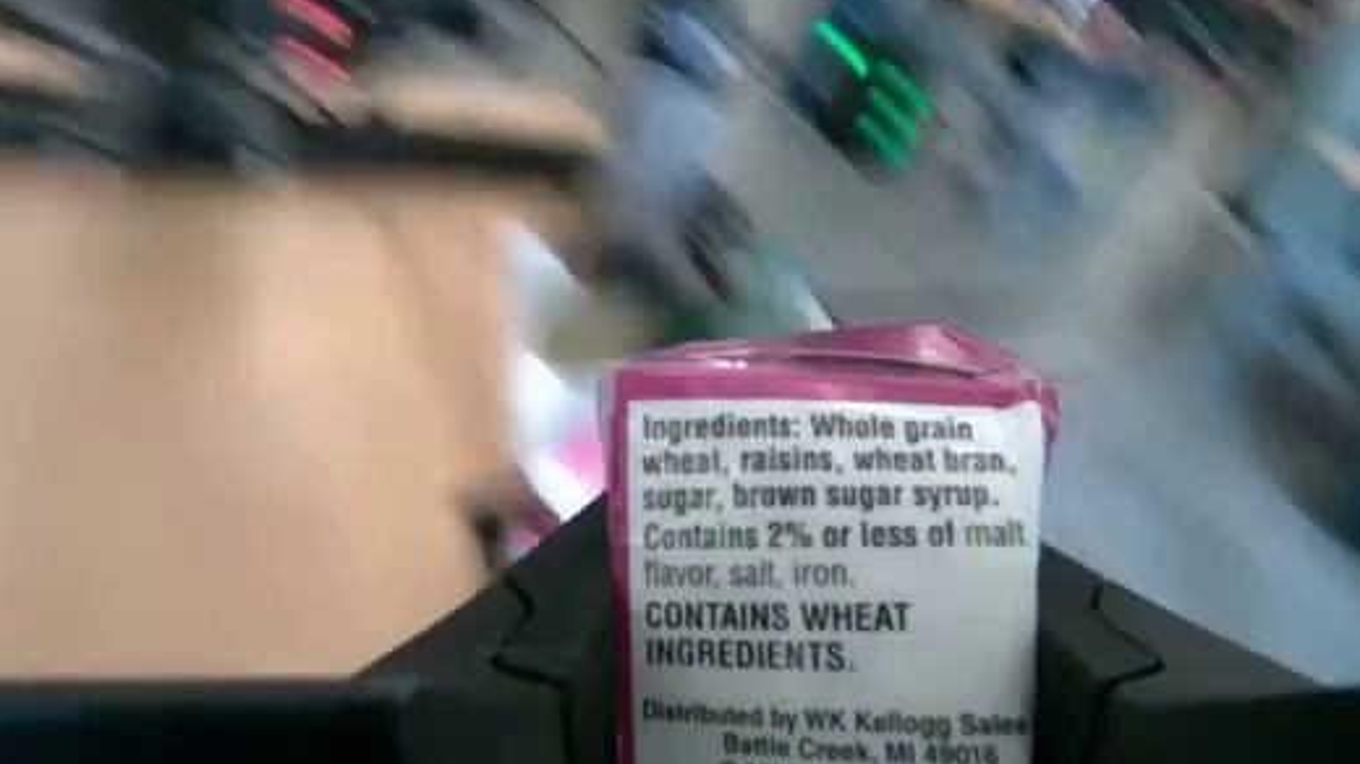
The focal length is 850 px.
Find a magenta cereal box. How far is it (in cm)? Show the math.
Position in the image: (835, 592)
Edges: (613, 582), (1037, 582)
Span in the image = 1037 - 613 = 424 px
Physical span ≈ 3.6 cm
Depth = focal length * physical span / span in the image = 850 * 3.6 / 424 = 7.2 cm
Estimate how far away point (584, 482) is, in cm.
32.8
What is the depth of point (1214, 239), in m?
3.58
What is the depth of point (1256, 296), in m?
3.08
